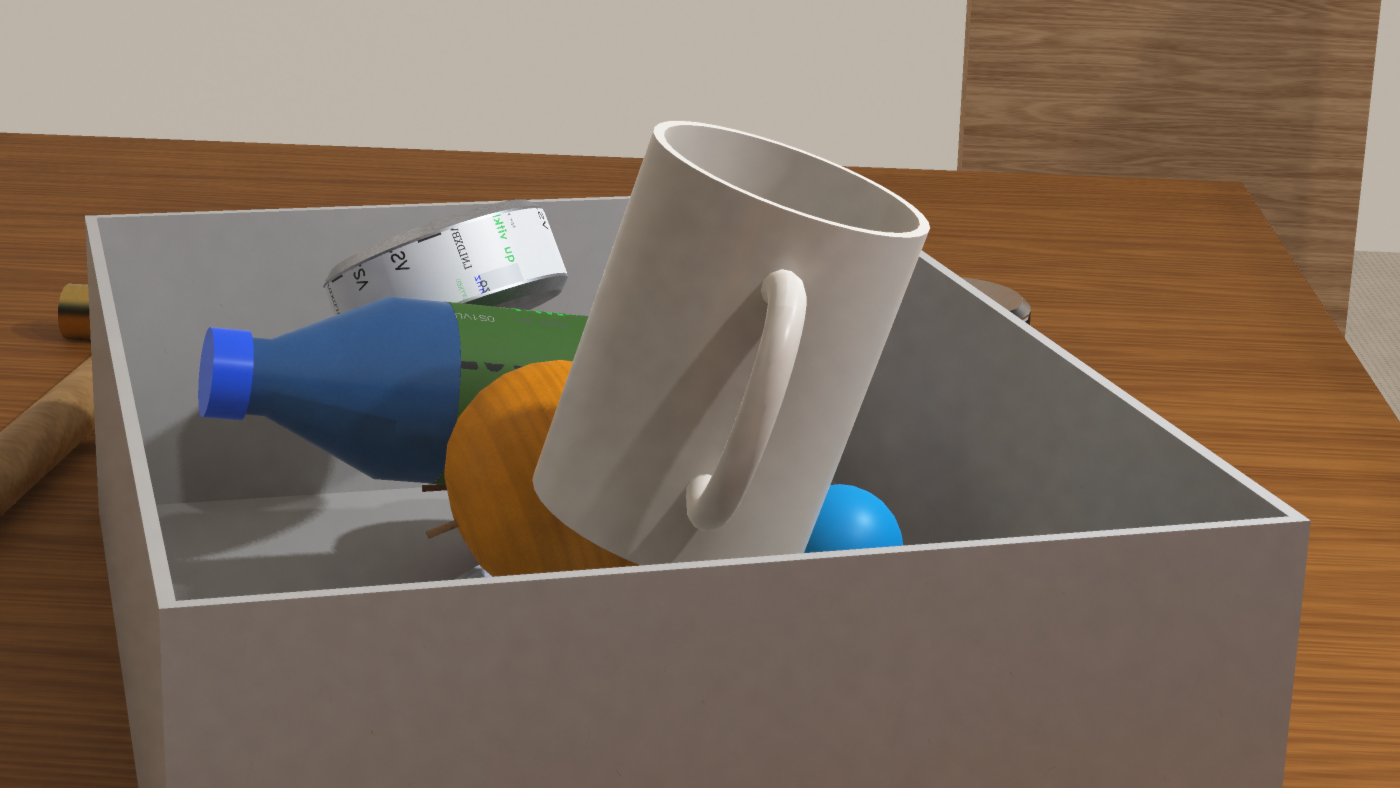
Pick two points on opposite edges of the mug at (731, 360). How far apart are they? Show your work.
Real span ≈ 8.0 cm
Opposite edges: (590, 311), (860, 406)
Apparent span = √((860 − 590)² + (406 − 311)²) = 286 px
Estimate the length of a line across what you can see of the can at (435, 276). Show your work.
Real span ≈ 8.3 cm
Opposite edges: (330, 305), (555, 244)
Apparent span = √((555 − 330)² + (305 − 244)²) = 233 px
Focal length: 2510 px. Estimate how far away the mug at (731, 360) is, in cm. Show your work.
Depth = focal length × real span ÷ apparent span = 2510 × 8.0 ÷ 286 = 70.2 cm
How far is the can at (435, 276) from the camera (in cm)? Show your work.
Depth = focal length × real span ÷ apparent span = 2510 × 8.3 ÷ 233 = 89.4 cm
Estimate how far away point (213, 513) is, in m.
0.98
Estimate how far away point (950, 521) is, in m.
0.91
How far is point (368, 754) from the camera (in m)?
0.61
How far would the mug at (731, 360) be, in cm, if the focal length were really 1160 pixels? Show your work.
Depth = focal length × real span ÷ apparent span = 1160 × 8.0 ÷ 286 = 32.4 cm
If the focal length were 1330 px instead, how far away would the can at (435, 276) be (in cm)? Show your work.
Depth = focal length × real span ÷ apparent span = 1330 × 8.3 ÷ 233 = 47.4 cm
